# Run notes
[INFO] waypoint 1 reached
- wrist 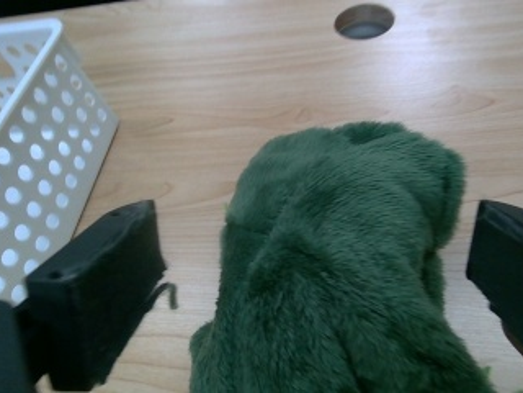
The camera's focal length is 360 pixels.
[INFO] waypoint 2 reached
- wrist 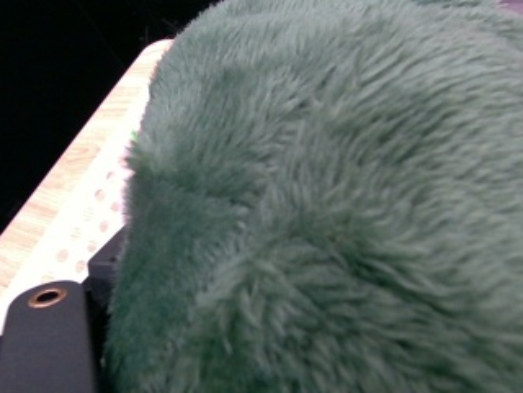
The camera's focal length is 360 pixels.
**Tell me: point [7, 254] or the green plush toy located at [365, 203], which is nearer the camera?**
green plush toy located at [365, 203]

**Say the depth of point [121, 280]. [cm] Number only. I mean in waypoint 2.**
6.9

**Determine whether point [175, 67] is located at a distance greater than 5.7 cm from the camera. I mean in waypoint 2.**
Yes

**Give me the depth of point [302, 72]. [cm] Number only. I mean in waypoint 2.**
6.3

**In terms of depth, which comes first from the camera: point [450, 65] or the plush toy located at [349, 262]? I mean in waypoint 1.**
plush toy located at [349, 262]

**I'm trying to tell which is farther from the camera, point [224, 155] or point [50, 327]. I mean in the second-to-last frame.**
point [224, 155]

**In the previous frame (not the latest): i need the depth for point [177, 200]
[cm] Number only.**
24.2

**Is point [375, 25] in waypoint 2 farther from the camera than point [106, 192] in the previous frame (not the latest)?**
No

